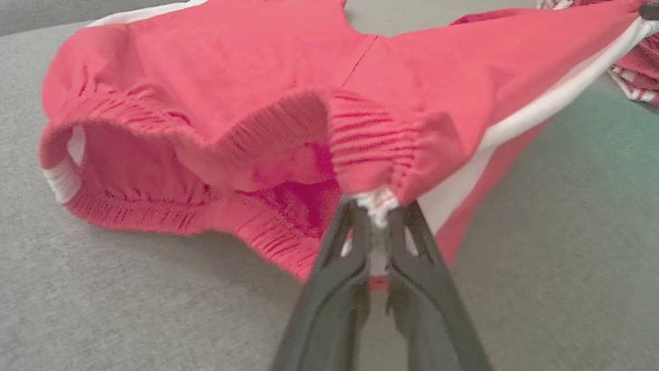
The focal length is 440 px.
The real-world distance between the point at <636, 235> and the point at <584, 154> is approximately 63 millimeters.
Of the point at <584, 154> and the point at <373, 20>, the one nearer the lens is the point at <584, 154>.
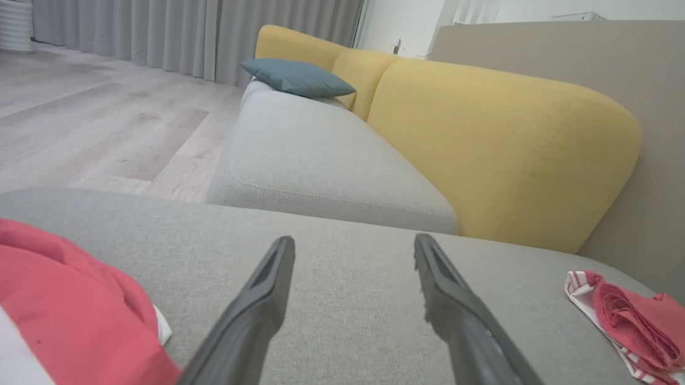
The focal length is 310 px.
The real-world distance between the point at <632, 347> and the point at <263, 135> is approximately 776 millimeters.
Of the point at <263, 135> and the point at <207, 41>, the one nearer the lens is the point at <263, 135>.
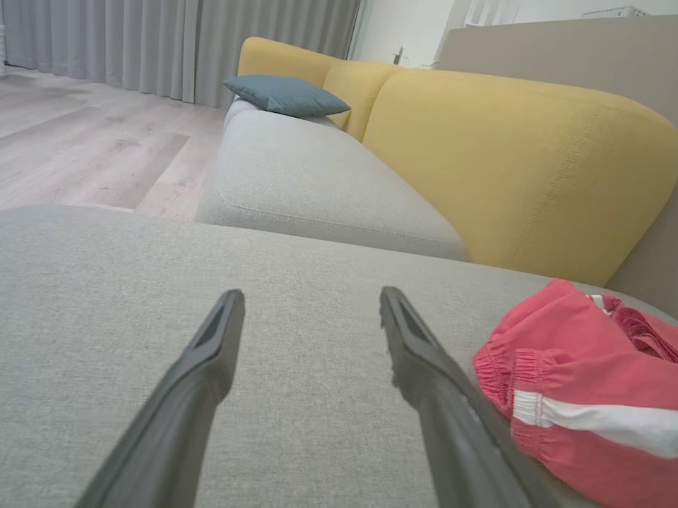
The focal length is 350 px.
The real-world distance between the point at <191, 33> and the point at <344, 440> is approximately 3839 millimeters.
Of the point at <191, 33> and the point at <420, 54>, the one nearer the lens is the point at <420, 54>.
